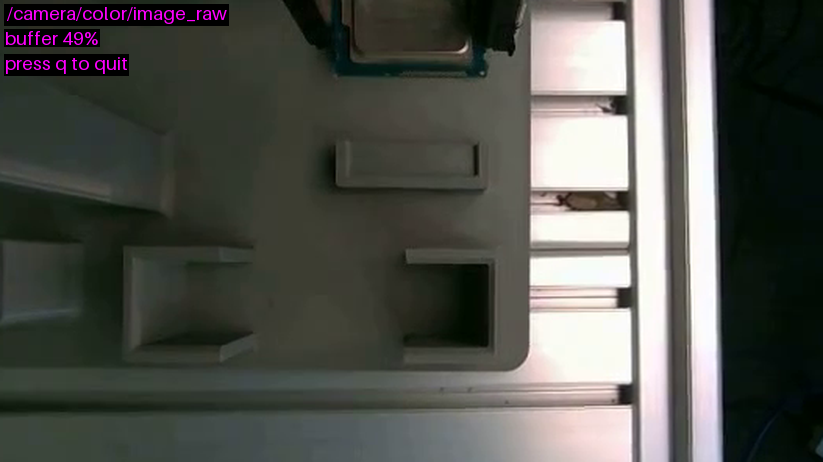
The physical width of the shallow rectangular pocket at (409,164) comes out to 1.8 centimeters.
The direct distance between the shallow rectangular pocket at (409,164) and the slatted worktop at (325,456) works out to 12.2 centimeters.
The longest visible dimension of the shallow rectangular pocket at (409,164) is 5.8 centimeters.
